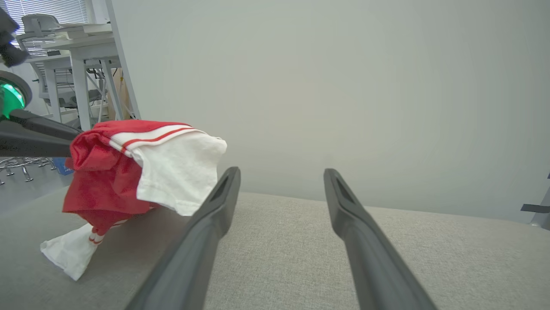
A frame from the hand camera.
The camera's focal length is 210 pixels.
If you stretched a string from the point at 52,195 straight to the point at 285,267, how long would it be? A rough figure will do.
578 millimetres

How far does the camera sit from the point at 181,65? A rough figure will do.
618 millimetres

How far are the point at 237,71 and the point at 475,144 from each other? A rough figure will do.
601 millimetres

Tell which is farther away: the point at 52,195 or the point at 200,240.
the point at 52,195

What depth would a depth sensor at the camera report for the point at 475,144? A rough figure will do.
464 millimetres

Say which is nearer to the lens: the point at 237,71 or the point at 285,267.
the point at 285,267

